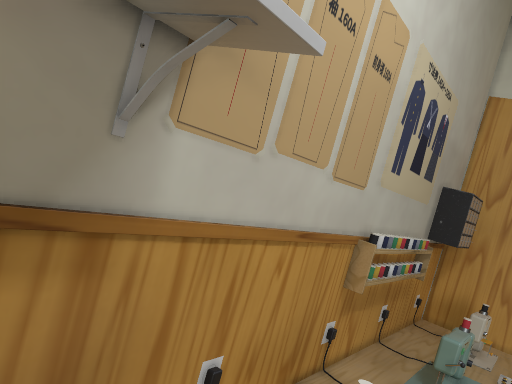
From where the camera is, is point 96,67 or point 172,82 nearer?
point 96,67

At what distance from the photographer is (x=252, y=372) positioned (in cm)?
122.9

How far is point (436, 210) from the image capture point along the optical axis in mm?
2489

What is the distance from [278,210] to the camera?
1136mm

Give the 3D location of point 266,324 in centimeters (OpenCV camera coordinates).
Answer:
(2.8, 35.7, 122.5)

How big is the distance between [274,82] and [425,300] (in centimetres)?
236.5

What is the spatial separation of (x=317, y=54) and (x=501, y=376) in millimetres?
2132

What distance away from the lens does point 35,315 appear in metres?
0.648

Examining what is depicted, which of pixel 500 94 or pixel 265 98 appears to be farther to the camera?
pixel 500 94

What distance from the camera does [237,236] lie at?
994mm

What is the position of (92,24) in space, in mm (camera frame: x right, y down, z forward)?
(-221, -226, 613)

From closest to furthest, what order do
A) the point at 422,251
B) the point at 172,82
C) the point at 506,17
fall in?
the point at 172,82, the point at 422,251, the point at 506,17

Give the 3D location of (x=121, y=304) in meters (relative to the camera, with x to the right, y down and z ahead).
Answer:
(-0.230, 0.192, 0.777)

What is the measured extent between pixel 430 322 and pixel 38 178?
9.258ft

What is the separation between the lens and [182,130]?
2.620 ft

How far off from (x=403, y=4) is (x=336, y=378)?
1.274 metres

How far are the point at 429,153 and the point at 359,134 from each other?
85.5 centimetres

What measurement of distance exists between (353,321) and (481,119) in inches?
69.91

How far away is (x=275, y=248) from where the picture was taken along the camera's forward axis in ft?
3.806

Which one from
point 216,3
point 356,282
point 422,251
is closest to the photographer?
point 216,3

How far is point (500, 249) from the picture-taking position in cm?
273.5

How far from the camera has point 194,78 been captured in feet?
2.586

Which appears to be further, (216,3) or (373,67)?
(373,67)
